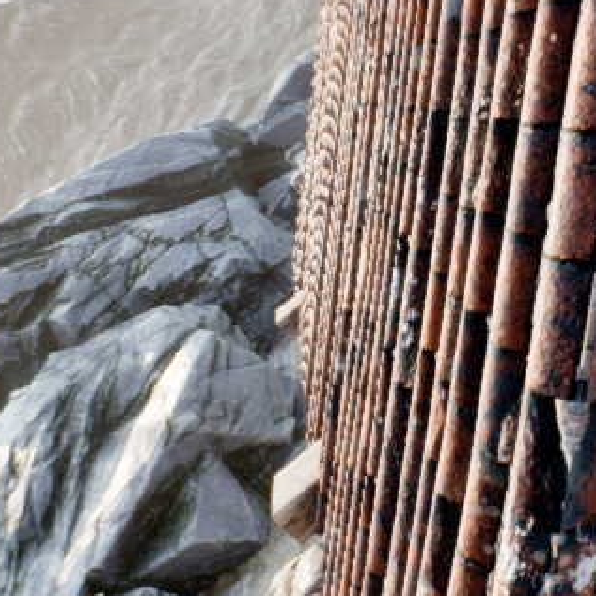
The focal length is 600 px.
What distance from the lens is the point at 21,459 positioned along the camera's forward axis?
12.5m

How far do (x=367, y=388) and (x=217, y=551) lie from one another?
8096 millimetres

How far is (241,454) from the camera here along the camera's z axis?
1069 cm

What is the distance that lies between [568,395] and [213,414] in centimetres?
1002

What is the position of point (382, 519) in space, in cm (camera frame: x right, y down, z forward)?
(29, 70, 211)

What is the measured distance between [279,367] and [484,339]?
536 inches

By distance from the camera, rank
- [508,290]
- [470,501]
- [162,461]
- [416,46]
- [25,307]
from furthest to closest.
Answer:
[25,307] → [162,461] → [416,46] → [470,501] → [508,290]

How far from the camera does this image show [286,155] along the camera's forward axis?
1966 centimetres

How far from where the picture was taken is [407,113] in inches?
80.1

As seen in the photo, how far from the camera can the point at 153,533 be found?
10005 millimetres

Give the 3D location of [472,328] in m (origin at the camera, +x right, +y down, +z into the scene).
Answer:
(0.39, 0.06, 1.31)

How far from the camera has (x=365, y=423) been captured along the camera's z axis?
2431 millimetres

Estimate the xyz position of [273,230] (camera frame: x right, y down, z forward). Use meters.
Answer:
(-0.64, -2.09, 17.95)

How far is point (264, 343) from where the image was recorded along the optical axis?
1640 centimetres

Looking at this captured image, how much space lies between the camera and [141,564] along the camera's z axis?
385 inches

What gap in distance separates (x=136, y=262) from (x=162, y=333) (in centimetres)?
513

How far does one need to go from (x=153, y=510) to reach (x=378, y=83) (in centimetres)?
857

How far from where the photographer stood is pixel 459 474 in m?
1.40

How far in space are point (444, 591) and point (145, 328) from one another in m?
13.0

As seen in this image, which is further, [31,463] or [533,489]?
[31,463]

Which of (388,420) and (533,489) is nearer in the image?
(533,489)

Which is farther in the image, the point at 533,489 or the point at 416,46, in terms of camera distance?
the point at 416,46

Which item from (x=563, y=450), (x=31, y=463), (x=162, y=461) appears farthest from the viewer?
(x=31, y=463)
